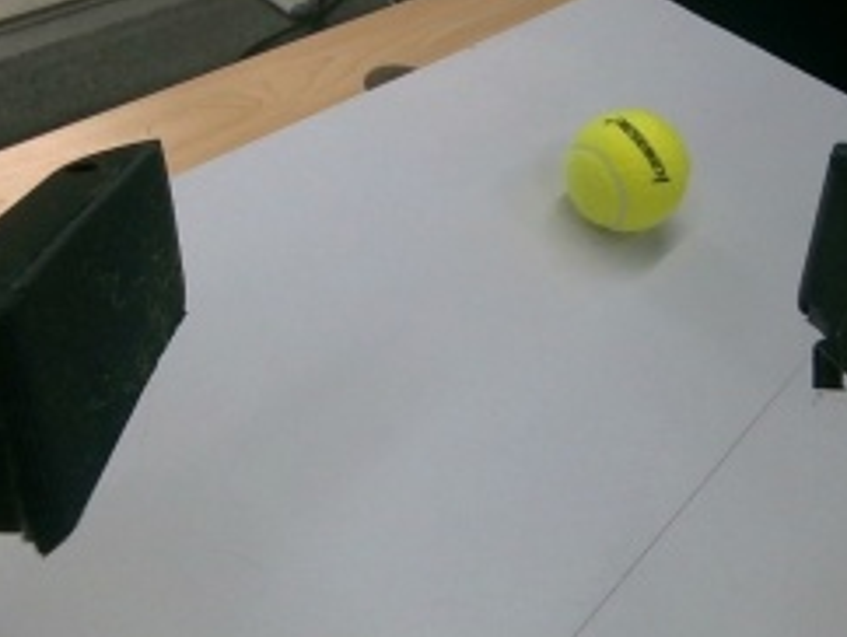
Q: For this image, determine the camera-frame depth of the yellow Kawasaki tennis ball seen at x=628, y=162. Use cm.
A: 38.6 cm, roughly.
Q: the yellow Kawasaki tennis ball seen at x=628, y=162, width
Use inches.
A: About 2.5 in, judging by the image.
